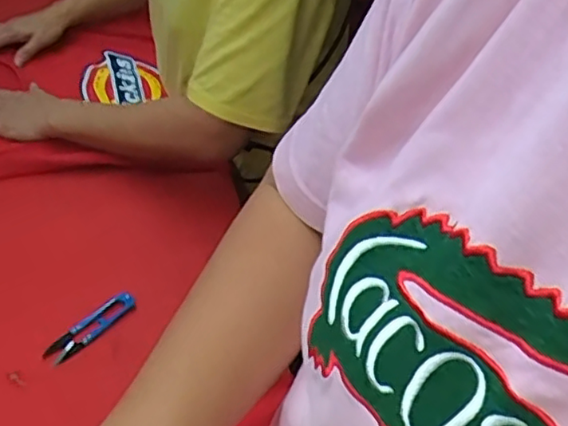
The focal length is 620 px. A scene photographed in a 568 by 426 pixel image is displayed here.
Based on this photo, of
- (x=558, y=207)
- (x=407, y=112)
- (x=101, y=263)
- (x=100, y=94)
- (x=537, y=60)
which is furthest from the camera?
(x=100, y=94)

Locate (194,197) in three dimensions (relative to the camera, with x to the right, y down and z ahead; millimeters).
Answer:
(-116, -20, 798)

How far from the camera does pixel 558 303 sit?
7.49 inches

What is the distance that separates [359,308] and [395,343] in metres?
0.03

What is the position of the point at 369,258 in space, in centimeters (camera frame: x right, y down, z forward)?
(3.4, 1.8, 25.2)

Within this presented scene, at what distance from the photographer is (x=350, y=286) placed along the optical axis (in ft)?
0.84

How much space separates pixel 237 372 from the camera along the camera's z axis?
0.35 metres

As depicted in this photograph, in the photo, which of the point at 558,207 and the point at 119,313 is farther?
the point at 119,313

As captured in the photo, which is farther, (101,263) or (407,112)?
(101,263)

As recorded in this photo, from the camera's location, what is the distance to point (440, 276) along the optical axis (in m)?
0.22

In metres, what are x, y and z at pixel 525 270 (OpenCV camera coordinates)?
(0.076, 0.018, 0.198)

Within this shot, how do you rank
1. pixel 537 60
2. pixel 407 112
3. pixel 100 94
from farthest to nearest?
pixel 100 94, pixel 407 112, pixel 537 60

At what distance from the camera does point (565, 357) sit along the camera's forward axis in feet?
0.62

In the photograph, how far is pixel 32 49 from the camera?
0.91 m

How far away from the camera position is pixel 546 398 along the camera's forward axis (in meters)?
0.19

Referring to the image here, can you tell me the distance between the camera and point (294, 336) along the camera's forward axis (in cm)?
38.3

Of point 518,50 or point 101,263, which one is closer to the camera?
point 518,50

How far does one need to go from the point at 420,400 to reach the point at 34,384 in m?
0.45

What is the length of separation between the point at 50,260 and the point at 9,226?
0.06 meters

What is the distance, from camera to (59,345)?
58.5cm

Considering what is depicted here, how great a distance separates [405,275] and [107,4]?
887 millimetres

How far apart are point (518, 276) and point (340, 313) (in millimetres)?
82

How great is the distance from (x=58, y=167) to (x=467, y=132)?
620 millimetres
